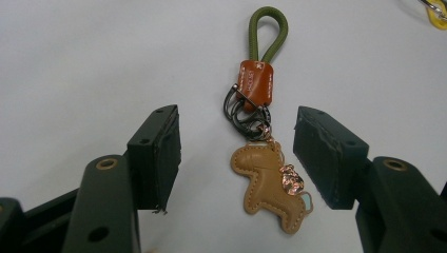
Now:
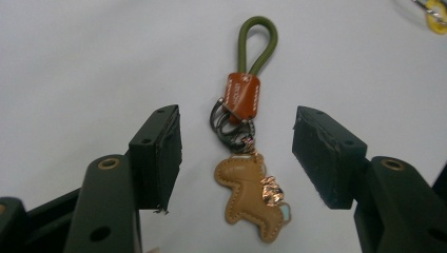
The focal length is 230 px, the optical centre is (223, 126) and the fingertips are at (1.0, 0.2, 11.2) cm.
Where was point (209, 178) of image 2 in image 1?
[224, 167]
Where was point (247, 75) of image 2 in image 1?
[260, 62]
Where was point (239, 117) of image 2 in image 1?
[255, 104]
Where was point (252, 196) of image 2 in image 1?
[272, 185]
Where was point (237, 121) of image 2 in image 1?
[253, 108]
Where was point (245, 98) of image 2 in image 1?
[259, 85]
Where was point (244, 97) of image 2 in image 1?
[258, 84]
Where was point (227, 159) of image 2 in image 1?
[243, 147]
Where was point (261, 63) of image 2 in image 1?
[273, 52]
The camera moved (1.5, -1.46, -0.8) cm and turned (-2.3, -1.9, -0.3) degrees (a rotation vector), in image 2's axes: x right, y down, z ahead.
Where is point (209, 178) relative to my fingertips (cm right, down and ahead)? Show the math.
Match in image 1: (224, 167)
Lens distortion: small
With the camera's turn undone = (224, 167) rotated by (2.3, 1.9, 0.3) degrees = (231, 158)
Disparity in x = 231 − 209 = 22 px
Pixels from centre = 231 − 223 = 8 px
Depth = (focal length × move right − pixels from centre × move ahead) ÷ disparity = (230 × 1.5 − 8 × (-0.8)) ÷ 22 = (345 − (-6.4)) ÷ 22 = 351.4 ÷ 22 = 16.0 cm
Right of the camera = (x − centre x) × depth ÷ focal length = (209 − 223) × 16.0 ÷ 230 = -1.0 cm
Down from the camera = (y − centre y) × depth ÷ focal length = (178 − 126) × 16.0 ÷ 230 = 3.6 cm
From the fingertips = (right, down, depth) − fingertips = (-1.0, 3.6, 16.0) − (1.0, 0.2, 11.2) = (-2.0, 3.4, 4.8) cm
Between the fingers? no
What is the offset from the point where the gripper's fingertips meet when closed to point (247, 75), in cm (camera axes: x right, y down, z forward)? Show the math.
Match in image 1: (260, 62)
Lens distortion: small
With the camera's turn undone = (260, 62) rotated by (2.3, 1.9, 0.3) degrees = (269, 52)
Disparity in y = 52 − 75 = -23 px
Pixels from centre = 52 − 126 = -74 px
Depth = (focal length × move down − pixels from centre × move ahead) ÷ disparity = (230 × (-1.46) − (-74) × (-0.8)) ÷ (-23) = (-335.8 − 59.2) ÷ (-23) = -395 ÷ (-23) = 17.2 cm
Right of the camera = (x − centre x) × depth ÷ focal length = (247 − 223) × 17.2 ÷ 230 = 1.8 cm
Down from the camera = (y − centre y) × depth ÷ focal length = (75 − 126) × 17.2 ÷ 230 = -3.8 cm
From the fingertips = (right, down, depth) − fingertips = (1.8, -3.8, 17.2) − (1.0, 0.2, 11.2) = (0.8, -4.0, 6.0) cm
Between the fingers? no
